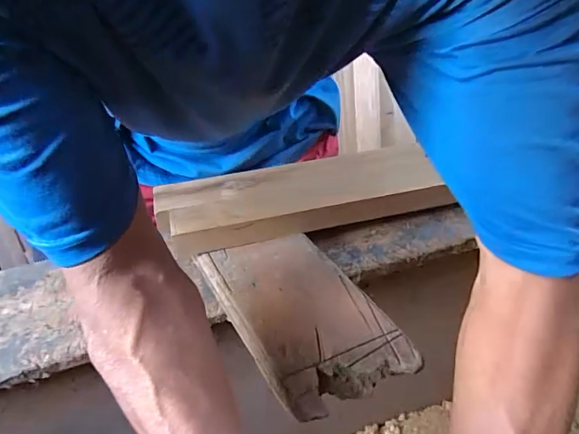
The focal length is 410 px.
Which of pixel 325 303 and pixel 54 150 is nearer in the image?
pixel 54 150

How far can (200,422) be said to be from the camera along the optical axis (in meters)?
0.23

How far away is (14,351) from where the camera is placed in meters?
0.41

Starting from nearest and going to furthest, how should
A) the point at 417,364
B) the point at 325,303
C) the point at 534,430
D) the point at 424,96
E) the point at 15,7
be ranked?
the point at 15,7
the point at 534,430
the point at 424,96
the point at 417,364
the point at 325,303

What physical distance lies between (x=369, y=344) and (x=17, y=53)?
12.93 inches

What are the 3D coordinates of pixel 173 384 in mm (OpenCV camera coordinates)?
(-70, 102, 239)

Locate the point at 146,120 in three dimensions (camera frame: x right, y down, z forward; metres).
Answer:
(-0.119, -0.079, 0.343)

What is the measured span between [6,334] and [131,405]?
287mm

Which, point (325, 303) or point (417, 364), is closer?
point (417, 364)

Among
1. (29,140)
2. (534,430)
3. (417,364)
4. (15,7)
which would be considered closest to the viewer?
(15,7)

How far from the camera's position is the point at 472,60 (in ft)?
0.81

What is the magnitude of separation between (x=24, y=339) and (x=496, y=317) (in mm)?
457

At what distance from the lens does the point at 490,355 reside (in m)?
0.29

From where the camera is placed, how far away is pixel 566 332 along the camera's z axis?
0.27 m

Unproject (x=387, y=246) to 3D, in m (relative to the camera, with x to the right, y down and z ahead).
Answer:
(0.121, 0.039, 0.512)

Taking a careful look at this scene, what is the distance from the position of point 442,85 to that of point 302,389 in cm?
25.1

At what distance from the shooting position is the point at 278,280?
44.0 centimetres

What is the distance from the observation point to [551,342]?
268 millimetres

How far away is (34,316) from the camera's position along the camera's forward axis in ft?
1.49

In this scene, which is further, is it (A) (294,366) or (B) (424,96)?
(A) (294,366)

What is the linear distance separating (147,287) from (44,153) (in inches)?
4.17

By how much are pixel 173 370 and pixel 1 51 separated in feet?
0.63

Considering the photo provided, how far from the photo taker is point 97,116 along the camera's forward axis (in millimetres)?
257
